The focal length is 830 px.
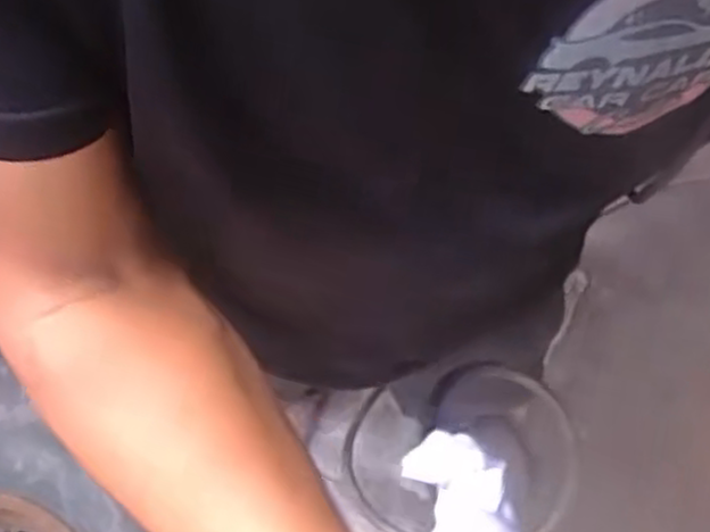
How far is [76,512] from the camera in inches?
44.94

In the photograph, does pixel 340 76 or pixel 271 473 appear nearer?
pixel 340 76

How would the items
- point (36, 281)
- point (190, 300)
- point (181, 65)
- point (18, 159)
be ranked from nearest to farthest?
point (181, 65)
point (18, 159)
point (36, 281)
point (190, 300)

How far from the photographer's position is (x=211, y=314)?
0.366 meters

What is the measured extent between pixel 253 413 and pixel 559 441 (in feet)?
1.423

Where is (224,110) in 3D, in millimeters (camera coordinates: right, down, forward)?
(-41, -48, 254)

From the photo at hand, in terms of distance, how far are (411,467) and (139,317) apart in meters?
0.239

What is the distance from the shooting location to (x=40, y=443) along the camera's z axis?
3.964 ft

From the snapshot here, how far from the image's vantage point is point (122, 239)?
337mm

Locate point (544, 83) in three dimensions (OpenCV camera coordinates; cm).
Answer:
(6.1, -5.9, 27.0)

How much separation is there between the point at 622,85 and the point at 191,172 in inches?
5.81

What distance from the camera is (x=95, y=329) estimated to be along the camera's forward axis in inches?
12.97

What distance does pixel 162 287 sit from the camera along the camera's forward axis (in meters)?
0.355

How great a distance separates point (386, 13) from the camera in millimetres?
235

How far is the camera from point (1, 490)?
3.749ft

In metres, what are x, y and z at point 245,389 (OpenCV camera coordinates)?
(-0.047, 0.053, 0.348)

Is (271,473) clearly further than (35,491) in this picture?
No

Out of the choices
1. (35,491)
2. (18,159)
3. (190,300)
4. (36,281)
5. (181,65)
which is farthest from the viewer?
(35,491)

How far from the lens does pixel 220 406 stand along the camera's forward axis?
337 mm

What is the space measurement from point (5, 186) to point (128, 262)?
0.072m

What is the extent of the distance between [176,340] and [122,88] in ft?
0.418

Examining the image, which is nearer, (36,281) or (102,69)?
(102,69)

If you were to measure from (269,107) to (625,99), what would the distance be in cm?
12.0
